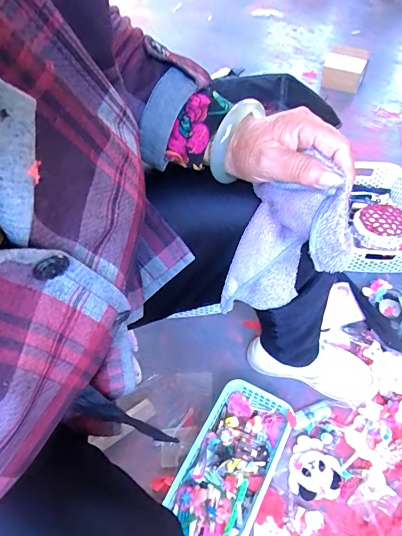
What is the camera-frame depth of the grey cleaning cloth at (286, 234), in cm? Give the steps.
Opposite edges: (276, 182), (276, 308)
Physical span across the view ≈ 11.5 cm
Span in the image = 308 - 182 = 126 px
Focal length ≈ 380 px
Distance from the camera = focal length * physical span / span in the image = 380 * 11.5 / 126 = 34.7 cm
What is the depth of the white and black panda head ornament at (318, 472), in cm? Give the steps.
Opposite edges: (307, 435), (307, 501)
Physical span across the view ≈ 10.8 cm
Span in the image = 501 - 435 = 66 px
Distance from the camera = focal length * physical span / span in the image = 380 * 10.8 / 66 = 62.2 cm
